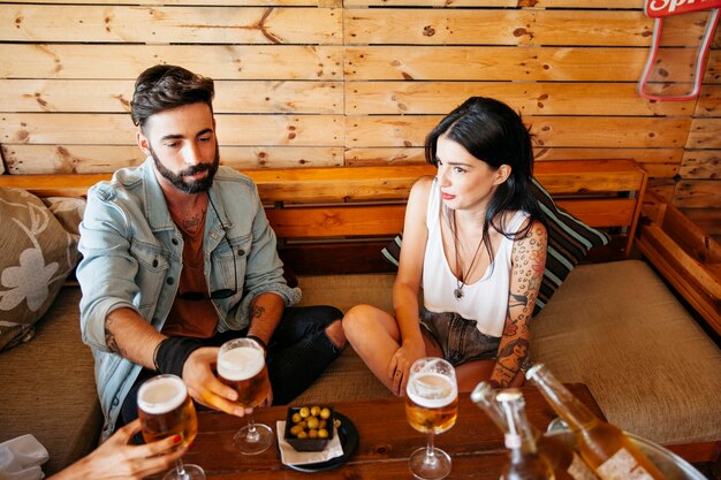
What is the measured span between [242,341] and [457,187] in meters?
0.87

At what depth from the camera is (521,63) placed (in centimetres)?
253

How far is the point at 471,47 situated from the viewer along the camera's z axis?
249 centimetres

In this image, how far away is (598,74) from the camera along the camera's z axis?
2.57m

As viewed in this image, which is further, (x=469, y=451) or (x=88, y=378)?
(x=88, y=378)

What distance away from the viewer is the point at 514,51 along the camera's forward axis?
250 centimetres

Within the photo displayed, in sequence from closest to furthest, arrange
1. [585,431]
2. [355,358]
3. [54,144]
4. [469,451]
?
[585,431], [469,451], [355,358], [54,144]

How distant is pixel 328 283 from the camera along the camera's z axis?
263 centimetres

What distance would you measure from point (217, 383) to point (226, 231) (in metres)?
0.89

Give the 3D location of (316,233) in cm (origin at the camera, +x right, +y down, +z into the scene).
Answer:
(-20, -3, 266)

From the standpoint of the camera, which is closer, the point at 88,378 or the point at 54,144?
the point at 88,378

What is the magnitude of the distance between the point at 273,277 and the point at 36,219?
91cm

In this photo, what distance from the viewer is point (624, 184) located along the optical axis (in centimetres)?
262

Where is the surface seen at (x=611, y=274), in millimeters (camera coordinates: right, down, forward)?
(1090, 150, 2604)

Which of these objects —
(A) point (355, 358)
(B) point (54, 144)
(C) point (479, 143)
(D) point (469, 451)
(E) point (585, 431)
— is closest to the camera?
(E) point (585, 431)

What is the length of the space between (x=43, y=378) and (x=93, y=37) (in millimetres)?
1330

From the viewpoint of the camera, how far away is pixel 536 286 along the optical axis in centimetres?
194

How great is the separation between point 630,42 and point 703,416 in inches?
60.2

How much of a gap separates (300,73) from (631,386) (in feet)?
5.66

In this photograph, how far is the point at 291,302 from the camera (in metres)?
2.27

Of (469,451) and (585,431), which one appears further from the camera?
(469,451)

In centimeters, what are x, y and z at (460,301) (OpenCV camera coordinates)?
(35, 21, 211)

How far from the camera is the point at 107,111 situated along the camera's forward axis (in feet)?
8.29
